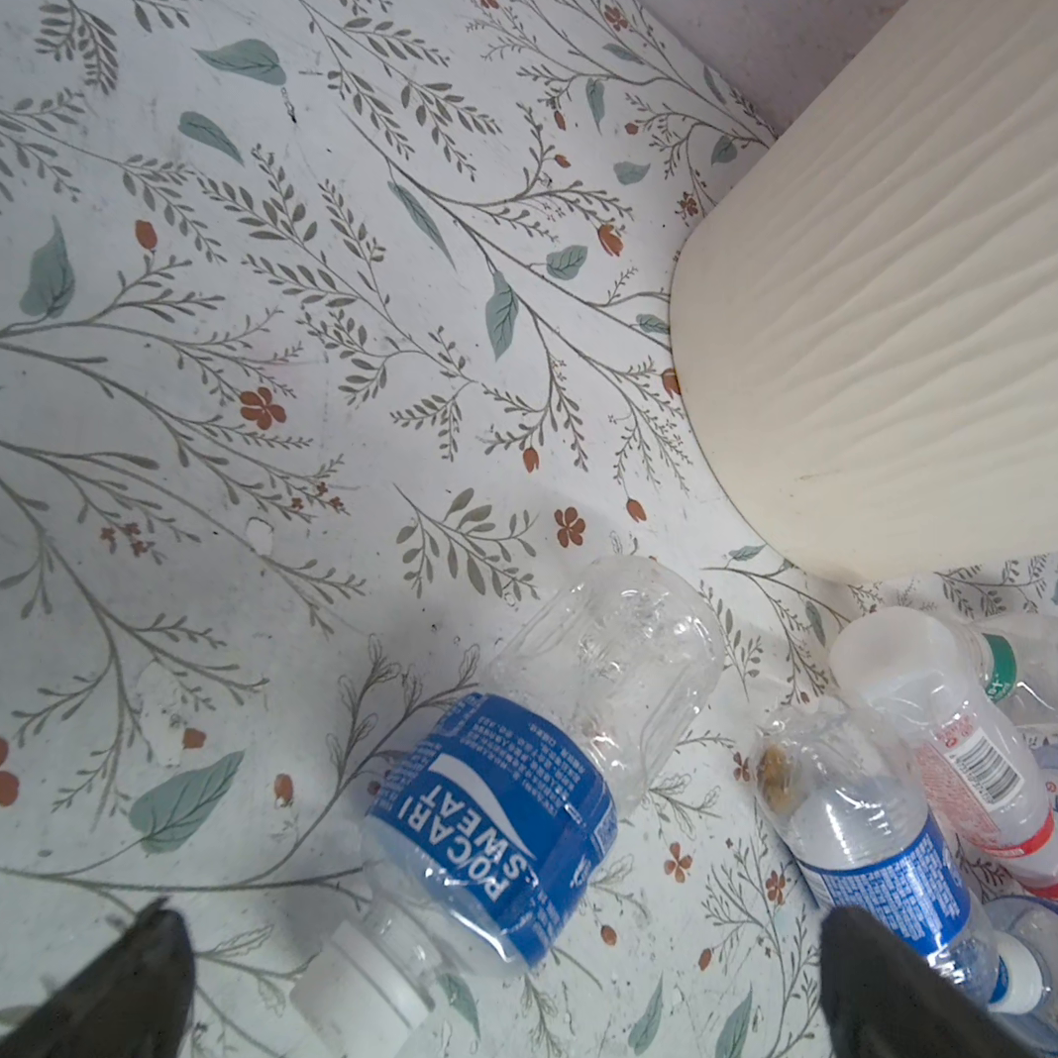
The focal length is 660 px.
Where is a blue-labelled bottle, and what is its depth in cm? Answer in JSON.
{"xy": [500, 804], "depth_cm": 17.4}
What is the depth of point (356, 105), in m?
0.28
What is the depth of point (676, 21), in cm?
44.4
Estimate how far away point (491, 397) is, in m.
0.28
